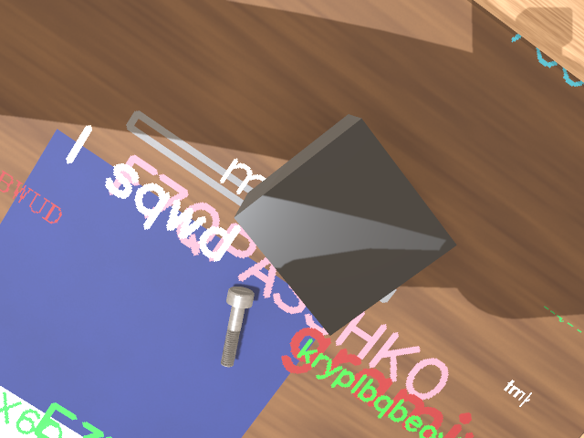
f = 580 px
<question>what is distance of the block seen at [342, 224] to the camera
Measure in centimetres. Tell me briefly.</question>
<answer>Approximately 19.6 centimeters.</answer>
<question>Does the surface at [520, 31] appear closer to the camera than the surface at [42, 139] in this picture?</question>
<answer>No</answer>
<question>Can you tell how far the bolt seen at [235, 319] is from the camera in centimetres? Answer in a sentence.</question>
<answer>It's roughly 25.1 centimeters from the lens.</answer>
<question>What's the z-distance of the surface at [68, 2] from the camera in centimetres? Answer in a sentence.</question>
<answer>Its depth is about 23.4 centimeters.</answer>
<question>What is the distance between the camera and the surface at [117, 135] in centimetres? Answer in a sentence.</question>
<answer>It's about 24.4 centimeters away.</answer>
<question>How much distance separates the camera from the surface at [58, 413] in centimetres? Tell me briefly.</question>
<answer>Depth: 27.1 centimeters.</answer>
